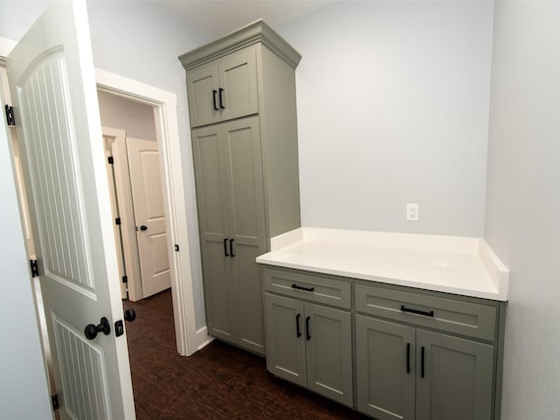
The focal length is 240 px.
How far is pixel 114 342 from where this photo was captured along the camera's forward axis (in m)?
0.89

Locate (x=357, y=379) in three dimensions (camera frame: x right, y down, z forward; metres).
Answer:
(0.46, 0.99, 1.38)

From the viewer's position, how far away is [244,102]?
1.79 metres

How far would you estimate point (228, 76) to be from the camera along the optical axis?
1.85 meters

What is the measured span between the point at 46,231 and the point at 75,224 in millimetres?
393

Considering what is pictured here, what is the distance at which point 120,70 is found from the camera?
5.62ft

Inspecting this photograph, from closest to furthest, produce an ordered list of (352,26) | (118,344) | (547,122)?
1. (547,122)
2. (118,344)
3. (352,26)

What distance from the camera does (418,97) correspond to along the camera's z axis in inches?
63.3

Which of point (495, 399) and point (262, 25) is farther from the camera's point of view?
point (262, 25)

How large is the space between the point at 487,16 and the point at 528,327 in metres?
1.70

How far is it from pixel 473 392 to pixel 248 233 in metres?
1.56

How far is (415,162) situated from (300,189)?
94 cm

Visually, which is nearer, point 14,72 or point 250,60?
point 14,72

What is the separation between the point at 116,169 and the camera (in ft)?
10.2

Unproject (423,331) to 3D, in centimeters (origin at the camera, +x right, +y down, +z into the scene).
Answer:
(72, 61, 117)

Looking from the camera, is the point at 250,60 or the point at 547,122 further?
the point at 250,60

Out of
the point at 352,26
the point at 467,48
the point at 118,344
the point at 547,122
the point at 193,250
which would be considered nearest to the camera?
the point at 547,122

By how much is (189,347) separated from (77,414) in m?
0.94

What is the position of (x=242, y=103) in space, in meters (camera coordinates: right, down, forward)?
(-0.27, -0.79, 1.80)

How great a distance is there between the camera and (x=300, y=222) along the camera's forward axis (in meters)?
2.19

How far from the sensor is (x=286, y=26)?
6.93ft

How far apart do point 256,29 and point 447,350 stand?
220cm

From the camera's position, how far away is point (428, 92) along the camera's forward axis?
1575mm
